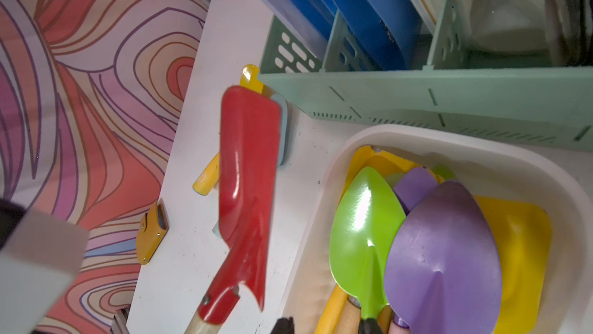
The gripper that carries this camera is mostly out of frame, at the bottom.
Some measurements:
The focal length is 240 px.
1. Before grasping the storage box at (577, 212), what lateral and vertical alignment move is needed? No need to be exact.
Right: 119 millimeters / up: 29 millimeters.
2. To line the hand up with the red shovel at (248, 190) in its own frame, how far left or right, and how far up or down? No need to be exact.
Left: 43 millimeters / up: 36 millimeters.
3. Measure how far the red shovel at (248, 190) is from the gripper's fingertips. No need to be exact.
73 millimeters.
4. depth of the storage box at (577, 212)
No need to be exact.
116 millimeters.
